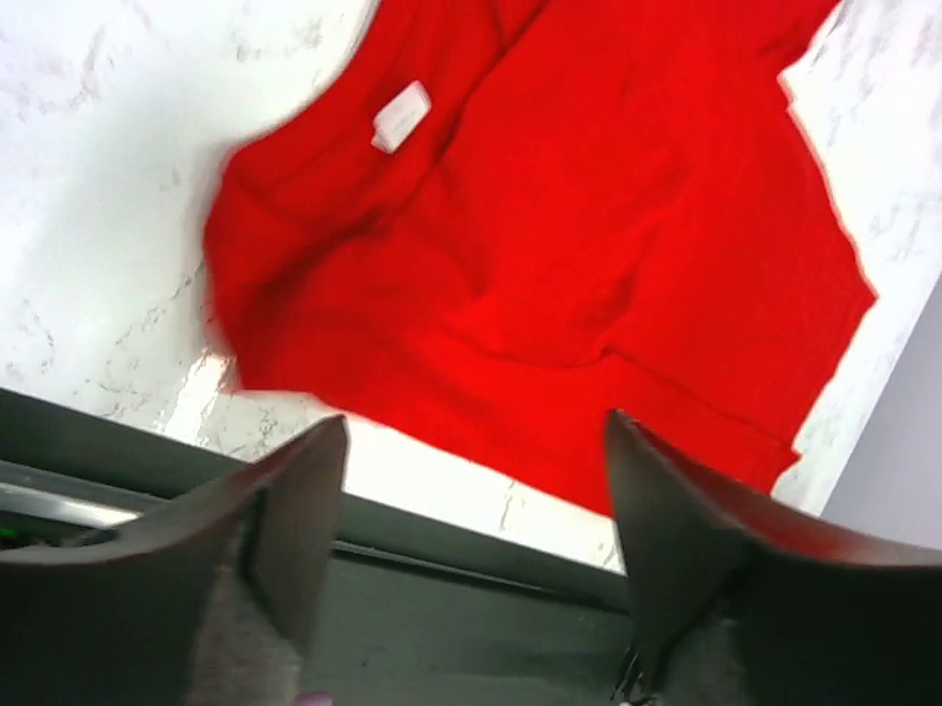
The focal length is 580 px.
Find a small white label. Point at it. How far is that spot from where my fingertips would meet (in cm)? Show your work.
Where the fingertips would meet: pixel (472, 427), depth ≈ 14.9 cm
Small white label: pixel (393, 124), depth ≈ 25.5 cm
Ahead = object depth − fingertip depth = 25.5 − 14.9 = 10.6 cm
Right of the fingertips ≈ -3.6 cm
Down from the fingertips ≈ -12.1 cm
Distance = √(ahead² + right² + down²) = √(10.6² + (-3.6)² + (-12.1)²) = 16.5 cm
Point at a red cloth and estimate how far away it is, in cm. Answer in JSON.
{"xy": [604, 231], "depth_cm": 35.8}
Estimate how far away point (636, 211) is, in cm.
37.0
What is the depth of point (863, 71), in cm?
50.5
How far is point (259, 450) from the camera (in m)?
0.270
